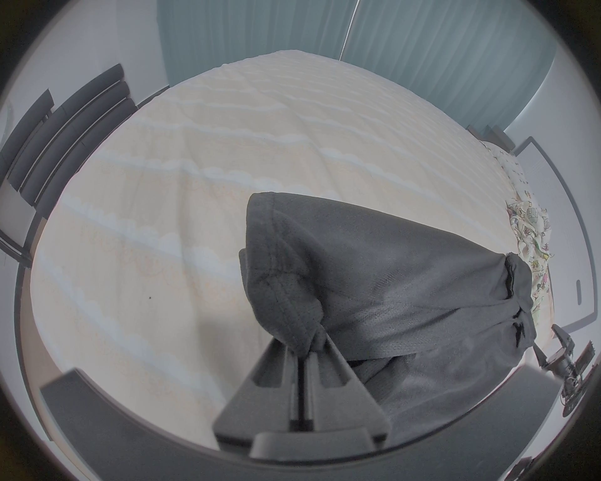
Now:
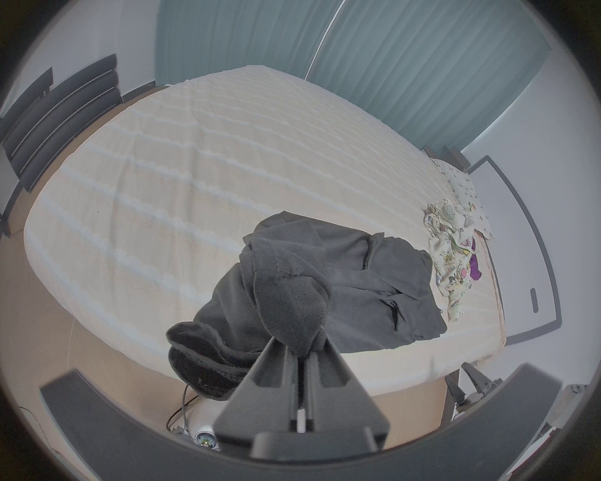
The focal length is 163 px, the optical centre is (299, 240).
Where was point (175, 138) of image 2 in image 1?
[262, 127]
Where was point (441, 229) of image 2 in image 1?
[526, 233]
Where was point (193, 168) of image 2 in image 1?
[331, 181]
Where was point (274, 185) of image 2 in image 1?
[434, 207]
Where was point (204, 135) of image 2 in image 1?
[309, 124]
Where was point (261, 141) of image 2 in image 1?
[382, 136]
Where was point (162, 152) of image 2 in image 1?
[252, 152]
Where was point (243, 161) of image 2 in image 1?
[387, 168]
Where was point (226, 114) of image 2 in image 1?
[312, 96]
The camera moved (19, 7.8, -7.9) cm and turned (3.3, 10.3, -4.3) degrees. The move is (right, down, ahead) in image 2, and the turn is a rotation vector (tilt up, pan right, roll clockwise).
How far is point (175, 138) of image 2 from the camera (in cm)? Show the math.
Match in image 1: (262, 127)
Lens distortion: too large to triangulate
Depth by eye ≈ 25.0 cm
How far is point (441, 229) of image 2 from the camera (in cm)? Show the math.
Match in image 1: (526, 233)
Lens distortion: too large to triangulate
Depth by eye ≈ 41.6 cm
